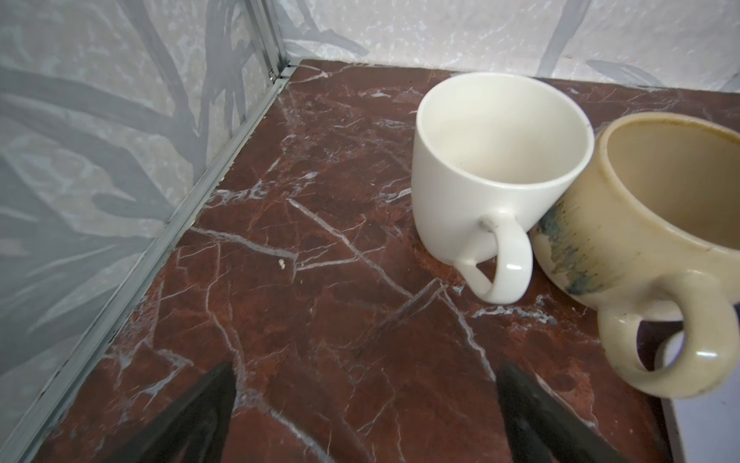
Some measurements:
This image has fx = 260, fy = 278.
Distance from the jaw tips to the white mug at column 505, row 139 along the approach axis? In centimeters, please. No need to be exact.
Close to 11 cm.

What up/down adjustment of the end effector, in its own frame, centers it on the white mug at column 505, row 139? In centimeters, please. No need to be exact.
The gripper's vertical error to the white mug at column 505, row 139, expressed in its own frame, is 6 cm up.

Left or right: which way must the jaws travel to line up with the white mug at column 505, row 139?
Hmm, right.

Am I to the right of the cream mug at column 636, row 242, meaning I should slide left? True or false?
false

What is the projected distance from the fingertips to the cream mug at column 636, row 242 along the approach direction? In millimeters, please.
Close to 40 mm.

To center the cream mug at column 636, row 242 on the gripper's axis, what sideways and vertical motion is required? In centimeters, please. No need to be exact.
You'd move 12 cm to the right and 3 cm up.

